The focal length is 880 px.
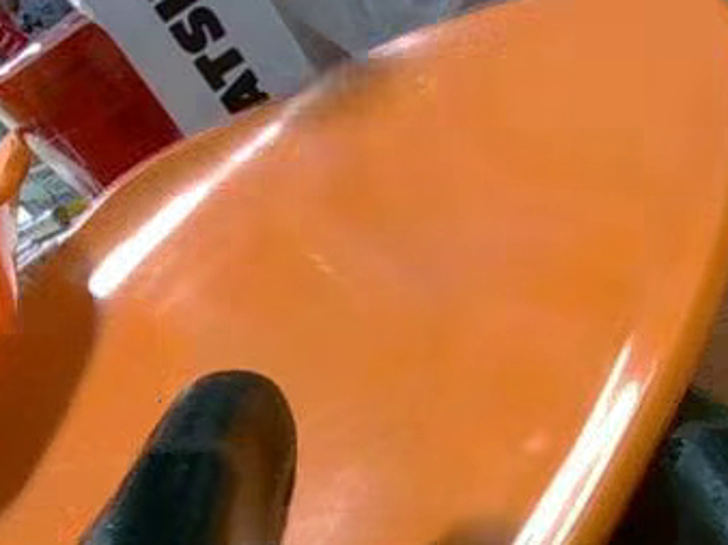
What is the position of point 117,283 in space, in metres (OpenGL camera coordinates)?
(-0.074, -0.004, -0.263)

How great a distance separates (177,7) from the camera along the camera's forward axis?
0.260m

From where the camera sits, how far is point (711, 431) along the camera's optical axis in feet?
0.260

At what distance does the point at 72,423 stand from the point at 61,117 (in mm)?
152

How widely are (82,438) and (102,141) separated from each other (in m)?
0.156

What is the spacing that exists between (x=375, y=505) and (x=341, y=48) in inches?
7.29

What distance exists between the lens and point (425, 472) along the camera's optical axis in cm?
11.8

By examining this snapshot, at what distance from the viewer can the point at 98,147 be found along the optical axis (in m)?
0.336

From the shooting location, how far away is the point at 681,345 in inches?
3.64

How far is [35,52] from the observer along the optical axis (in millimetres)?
320

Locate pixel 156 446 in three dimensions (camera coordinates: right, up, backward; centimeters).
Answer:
(-1.9, -1.6, -8.0)

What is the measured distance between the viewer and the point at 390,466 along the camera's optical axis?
123 millimetres

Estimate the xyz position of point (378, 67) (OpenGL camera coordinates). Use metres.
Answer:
(0.004, 0.054, -0.238)

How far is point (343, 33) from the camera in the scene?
0.892 feet

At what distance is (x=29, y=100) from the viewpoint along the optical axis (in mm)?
329
